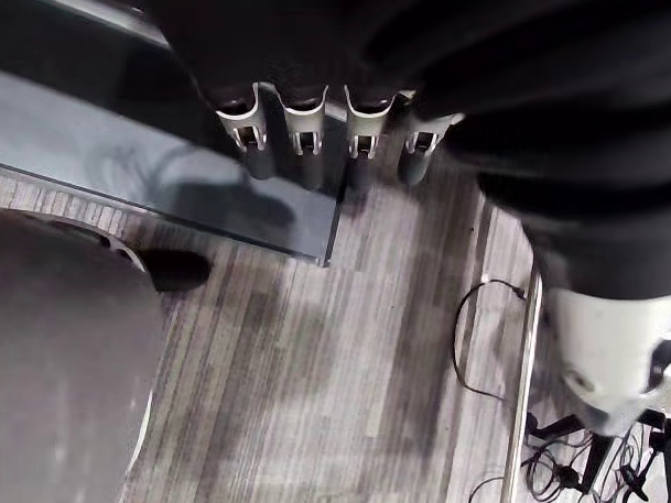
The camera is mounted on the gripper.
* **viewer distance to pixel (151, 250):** 601 millimetres
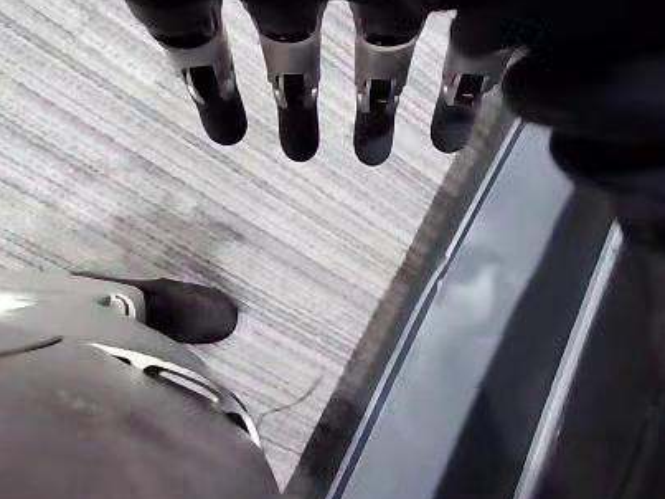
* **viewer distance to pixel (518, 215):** 555 millimetres
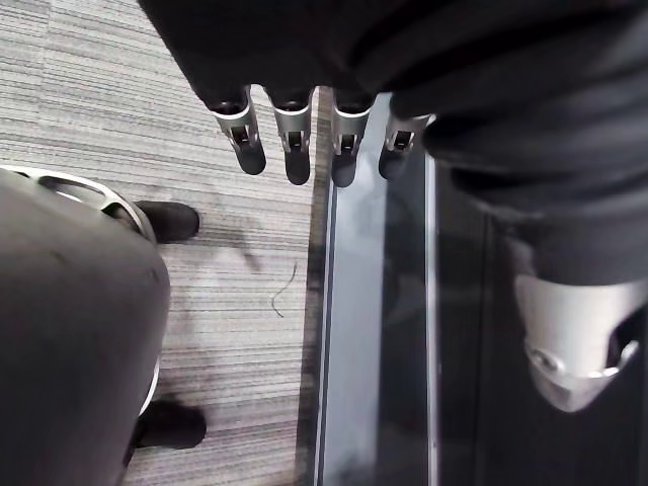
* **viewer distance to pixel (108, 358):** 147 millimetres
